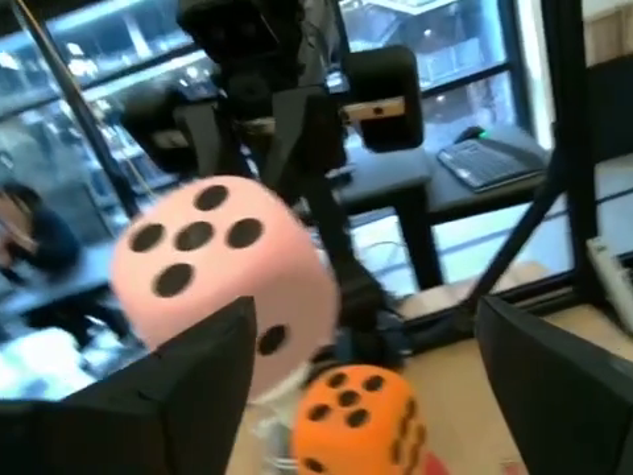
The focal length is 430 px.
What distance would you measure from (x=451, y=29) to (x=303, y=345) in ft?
11.047

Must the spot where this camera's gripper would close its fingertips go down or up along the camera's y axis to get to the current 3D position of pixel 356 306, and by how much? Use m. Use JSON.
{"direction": "down", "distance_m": 0.087}

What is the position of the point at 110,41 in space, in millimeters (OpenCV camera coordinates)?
(-1309, -1243, 2718)

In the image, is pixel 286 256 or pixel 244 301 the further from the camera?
pixel 286 256

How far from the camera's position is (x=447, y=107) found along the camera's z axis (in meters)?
3.193

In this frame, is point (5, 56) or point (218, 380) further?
point (5, 56)

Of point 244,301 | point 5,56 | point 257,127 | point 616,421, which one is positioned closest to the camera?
point 616,421

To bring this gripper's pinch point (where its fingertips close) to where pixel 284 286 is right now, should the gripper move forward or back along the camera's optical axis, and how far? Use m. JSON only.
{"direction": "forward", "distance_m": 0.057}

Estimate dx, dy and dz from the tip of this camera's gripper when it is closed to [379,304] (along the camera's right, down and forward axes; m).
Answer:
(0.085, 0.083, 0.547)

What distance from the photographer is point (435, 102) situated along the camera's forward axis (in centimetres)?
317.3

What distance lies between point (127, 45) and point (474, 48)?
238.5 cm

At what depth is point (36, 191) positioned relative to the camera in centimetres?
301.5

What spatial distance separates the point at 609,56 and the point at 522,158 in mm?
2763

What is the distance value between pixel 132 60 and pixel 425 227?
8.263 feet

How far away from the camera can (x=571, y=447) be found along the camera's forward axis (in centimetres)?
7.0

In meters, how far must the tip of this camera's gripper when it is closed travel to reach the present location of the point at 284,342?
0.079

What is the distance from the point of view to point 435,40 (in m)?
3.044

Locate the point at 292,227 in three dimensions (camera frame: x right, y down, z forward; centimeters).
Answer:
(-0.9, -0.4, 16.8)

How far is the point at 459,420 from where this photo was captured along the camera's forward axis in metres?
0.555

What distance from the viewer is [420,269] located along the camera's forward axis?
41.89 inches

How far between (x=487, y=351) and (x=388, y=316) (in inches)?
23.97

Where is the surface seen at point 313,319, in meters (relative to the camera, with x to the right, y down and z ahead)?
(-0.001, 0.036, 0.185)

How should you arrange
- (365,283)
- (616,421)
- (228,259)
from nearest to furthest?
(616,421) → (228,259) → (365,283)

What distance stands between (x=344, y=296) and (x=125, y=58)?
9.007 ft

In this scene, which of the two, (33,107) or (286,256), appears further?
(33,107)

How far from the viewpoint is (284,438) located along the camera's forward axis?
0.570 meters

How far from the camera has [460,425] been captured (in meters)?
0.548
